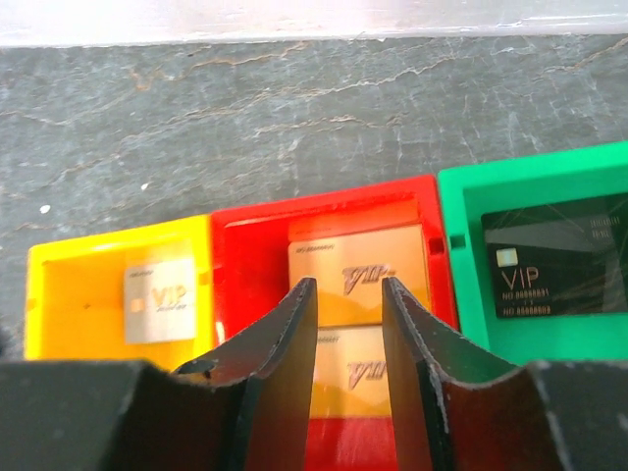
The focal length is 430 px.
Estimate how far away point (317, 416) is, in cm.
26.7
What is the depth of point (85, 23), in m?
0.350
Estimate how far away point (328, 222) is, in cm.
24.3
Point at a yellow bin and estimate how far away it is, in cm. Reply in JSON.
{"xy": [84, 323], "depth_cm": 27.0}
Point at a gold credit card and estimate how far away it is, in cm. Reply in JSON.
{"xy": [350, 260], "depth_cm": 26.7}
